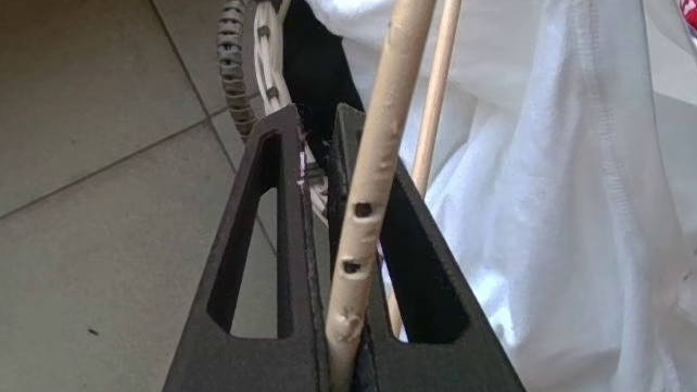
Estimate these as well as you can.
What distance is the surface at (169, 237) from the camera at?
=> 30.1 inches
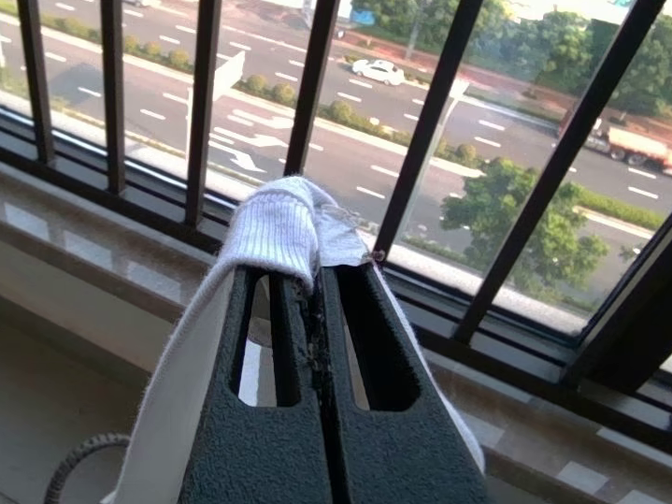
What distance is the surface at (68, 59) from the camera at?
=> 30.9 inches
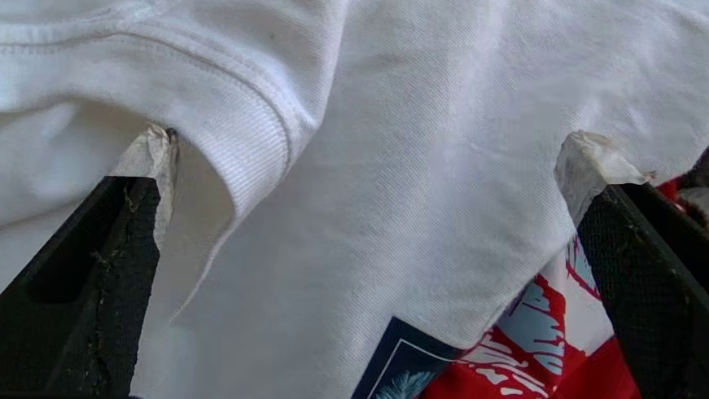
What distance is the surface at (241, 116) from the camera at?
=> 5.1 inches
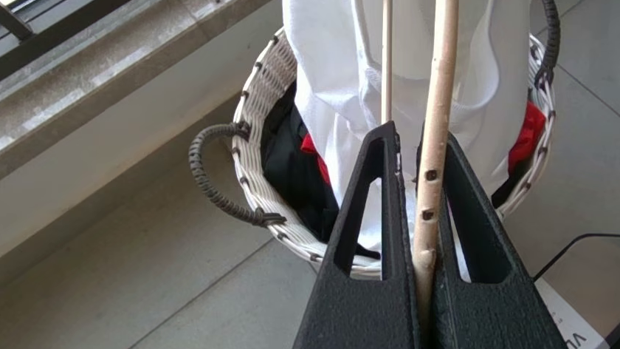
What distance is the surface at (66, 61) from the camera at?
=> 30.6 inches
